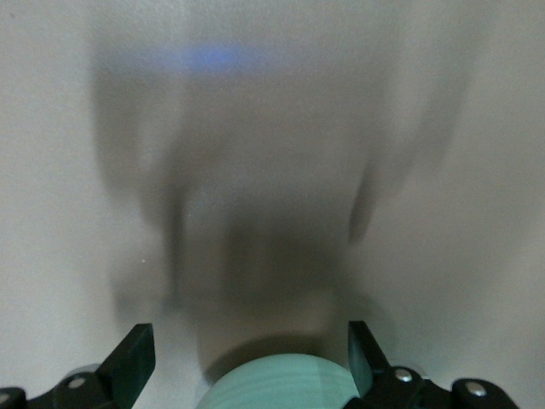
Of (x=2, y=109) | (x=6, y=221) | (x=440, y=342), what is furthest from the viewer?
(x=440, y=342)

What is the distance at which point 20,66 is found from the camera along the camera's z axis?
12.1 cm

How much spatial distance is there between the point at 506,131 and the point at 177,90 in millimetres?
150

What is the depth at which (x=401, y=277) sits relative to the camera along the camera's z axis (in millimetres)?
191

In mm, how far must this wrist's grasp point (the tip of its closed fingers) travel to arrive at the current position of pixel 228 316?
32

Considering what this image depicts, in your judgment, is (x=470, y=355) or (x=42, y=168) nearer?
(x=42, y=168)

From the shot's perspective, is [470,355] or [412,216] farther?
[470,355]

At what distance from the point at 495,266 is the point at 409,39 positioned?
143 millimetres

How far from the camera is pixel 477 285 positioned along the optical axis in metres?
0.20

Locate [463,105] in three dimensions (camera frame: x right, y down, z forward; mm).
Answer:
(84, -45, 145)

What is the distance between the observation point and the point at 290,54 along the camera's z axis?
128 mm

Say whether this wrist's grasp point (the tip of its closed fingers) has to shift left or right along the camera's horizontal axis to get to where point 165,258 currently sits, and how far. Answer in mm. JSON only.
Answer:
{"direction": "left", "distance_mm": 45}

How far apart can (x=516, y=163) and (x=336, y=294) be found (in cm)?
11.5

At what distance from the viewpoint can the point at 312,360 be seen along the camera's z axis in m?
0.19

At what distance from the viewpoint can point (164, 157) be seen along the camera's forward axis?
14.3 centimetres

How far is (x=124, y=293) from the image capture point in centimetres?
17.6

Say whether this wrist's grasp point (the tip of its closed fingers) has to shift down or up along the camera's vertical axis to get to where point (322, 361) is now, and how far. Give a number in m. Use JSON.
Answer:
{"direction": "down", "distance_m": 0.033}

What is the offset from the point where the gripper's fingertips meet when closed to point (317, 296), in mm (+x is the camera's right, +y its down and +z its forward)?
(35, -8, 27)

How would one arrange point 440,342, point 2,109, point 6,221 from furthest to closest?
point 440,342 > point 6,221 > point 2,109

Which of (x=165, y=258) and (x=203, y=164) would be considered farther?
(x=165, y=258)

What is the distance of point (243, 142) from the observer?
0.14m

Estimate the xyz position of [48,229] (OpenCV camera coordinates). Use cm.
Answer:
(-10.6, 1.1, 15.3)

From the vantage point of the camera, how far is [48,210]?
14.9 centimetres

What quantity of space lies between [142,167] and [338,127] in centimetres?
8.8

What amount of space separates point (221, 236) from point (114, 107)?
0.07 meters

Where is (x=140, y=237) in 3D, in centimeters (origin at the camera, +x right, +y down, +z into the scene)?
(-6.5, 1.5, 16.0)
